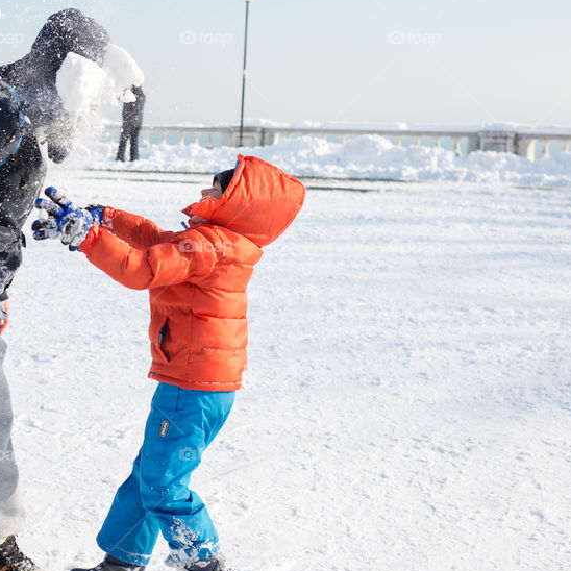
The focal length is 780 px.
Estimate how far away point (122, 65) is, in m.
2.223
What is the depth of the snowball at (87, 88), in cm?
206.8
